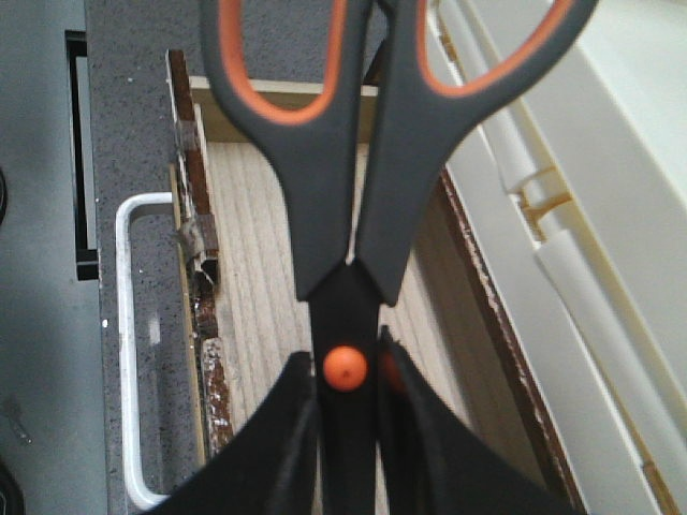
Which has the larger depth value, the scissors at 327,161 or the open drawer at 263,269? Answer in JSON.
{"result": "open drawer"}
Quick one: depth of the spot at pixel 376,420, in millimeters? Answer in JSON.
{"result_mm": 108}
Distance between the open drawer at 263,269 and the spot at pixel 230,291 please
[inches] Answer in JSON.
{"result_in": 1.0}
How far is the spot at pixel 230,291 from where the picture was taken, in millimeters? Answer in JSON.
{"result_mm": 311}
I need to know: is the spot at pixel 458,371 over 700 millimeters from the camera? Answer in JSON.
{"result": false}
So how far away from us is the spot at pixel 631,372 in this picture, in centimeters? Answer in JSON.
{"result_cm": 20.8}
